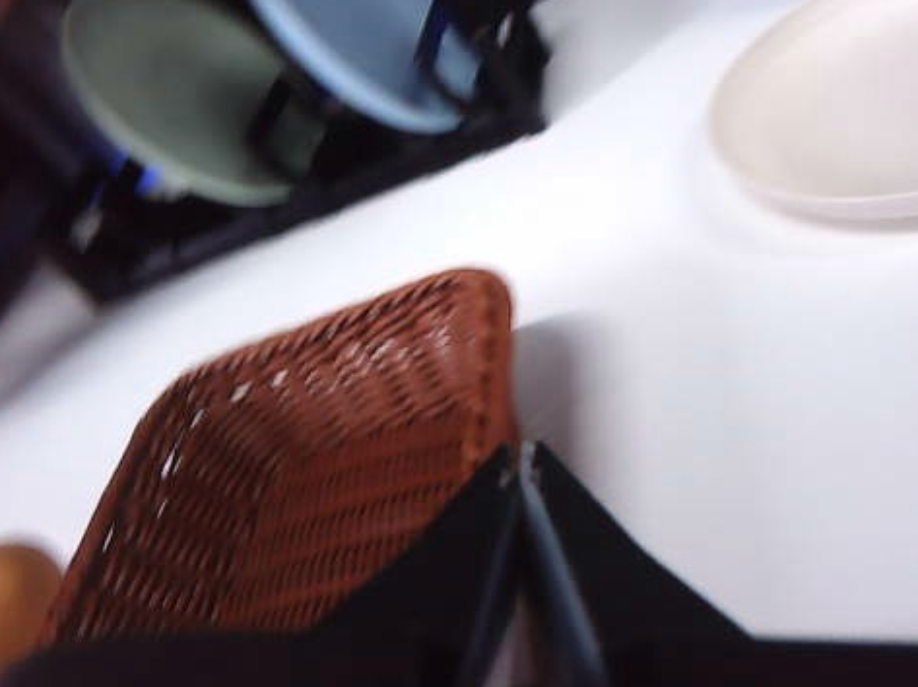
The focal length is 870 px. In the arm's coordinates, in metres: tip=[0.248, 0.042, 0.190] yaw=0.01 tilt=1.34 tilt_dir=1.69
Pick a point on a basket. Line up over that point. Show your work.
Basket: at (288, 466)
Spot straight below the gripper: below the picture
Error right in the picture ~ -0.190 m
Error up in the picture ~ 0.208 m
Picture right, in the arm's axes = (cos(yaw), sin(yaw)) = (cos(0.01), sin(0.01)) = (1.000, 0.010)
Picture up, in the arm's axes = (-sin(yaw), cos(yaw)) = (-0.010, 1.000)
Move = error right * picture right + error up * picture up = -0.190 * (1.000, 0.010) + 0.208 * (-0.010, 1.000) = (-0.192, 0.206) m
New position = tip + move = (0.248, 0.042) + (-0.192, 0.206) = (0.056, 0.248) m
Length of the move = sqrt((-0.192)**2 + 0.206**2) = 0.282 m
Lined up already (within 0.02 m)? 0.282 >= 0.02, so no
